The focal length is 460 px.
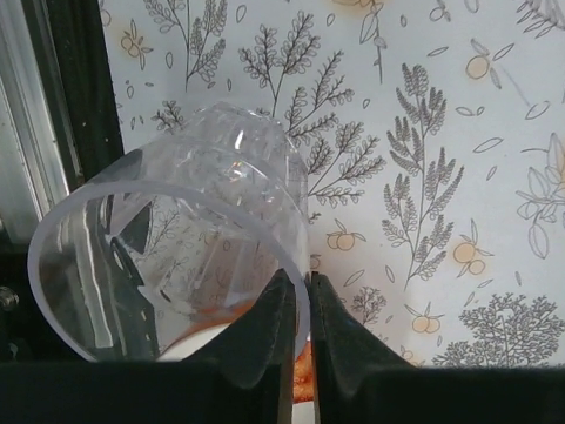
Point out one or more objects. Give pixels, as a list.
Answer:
- clear plastic cup (176,236)

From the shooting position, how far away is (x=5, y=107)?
0.222m

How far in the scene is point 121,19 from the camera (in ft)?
0.654

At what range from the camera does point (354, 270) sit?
23.7cm

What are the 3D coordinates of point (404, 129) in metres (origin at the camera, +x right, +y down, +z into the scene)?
(0.055, -0.037, 0.206)

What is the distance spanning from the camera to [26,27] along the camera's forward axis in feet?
0.680

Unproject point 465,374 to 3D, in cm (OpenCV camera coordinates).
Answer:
(1.3, 1.2, 3.2)

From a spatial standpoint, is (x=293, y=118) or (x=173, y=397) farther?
(x=293, y=118)

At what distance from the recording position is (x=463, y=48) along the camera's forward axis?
0.190 meters

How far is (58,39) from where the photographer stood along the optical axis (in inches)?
8.21

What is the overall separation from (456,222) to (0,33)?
224mm

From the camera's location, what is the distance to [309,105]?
20.6 cm

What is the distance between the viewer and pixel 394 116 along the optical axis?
204 millimetres

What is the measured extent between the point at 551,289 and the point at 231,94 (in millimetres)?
188

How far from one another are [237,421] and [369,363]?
1.35 inches

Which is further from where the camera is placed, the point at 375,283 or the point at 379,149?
the point at 375,283

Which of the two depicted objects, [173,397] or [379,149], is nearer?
[173,397]
